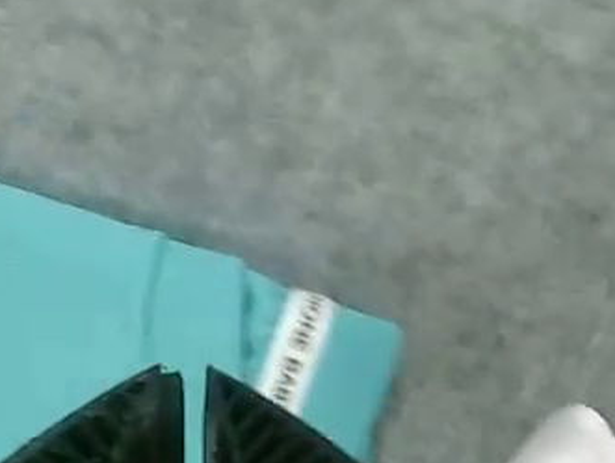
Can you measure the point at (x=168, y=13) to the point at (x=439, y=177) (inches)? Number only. 2.9
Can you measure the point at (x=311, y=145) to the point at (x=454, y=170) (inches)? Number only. 1.4
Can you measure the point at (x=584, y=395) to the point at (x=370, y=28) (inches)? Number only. 4.0
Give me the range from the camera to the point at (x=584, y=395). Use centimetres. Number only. 20.7
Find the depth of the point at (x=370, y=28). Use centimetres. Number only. 19.9
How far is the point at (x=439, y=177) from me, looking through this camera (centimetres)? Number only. 20.2
